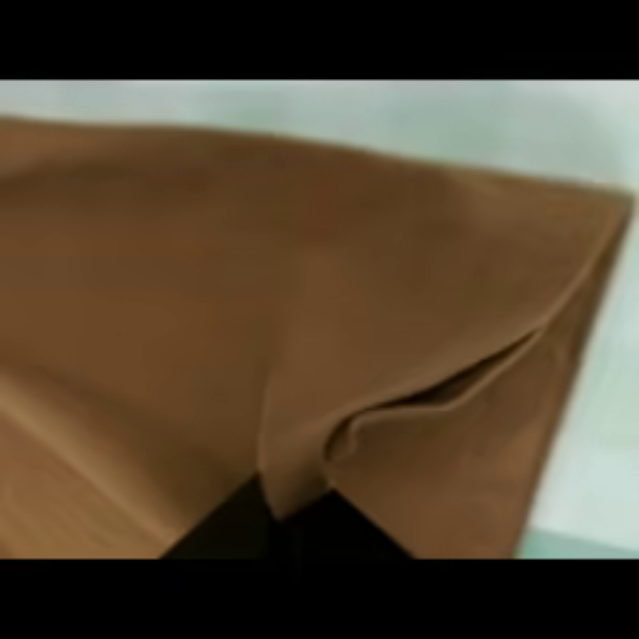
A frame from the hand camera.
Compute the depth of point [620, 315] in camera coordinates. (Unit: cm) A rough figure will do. 22 cm
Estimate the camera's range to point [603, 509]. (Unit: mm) 252 mm
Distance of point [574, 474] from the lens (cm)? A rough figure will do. 25 cm
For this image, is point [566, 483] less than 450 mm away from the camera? Yes
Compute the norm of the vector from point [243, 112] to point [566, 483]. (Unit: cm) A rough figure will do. 20 cm
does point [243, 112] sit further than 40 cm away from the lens No
